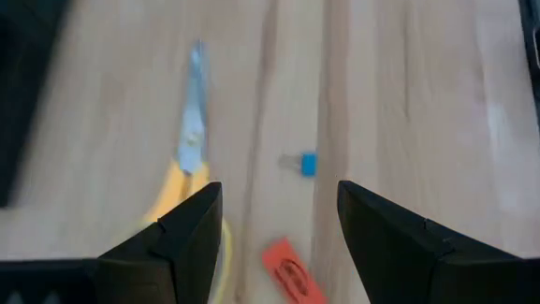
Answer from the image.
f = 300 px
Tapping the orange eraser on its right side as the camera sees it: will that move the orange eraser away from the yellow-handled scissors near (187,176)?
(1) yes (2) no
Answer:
2
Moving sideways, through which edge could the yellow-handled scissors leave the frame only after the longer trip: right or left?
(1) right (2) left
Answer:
1
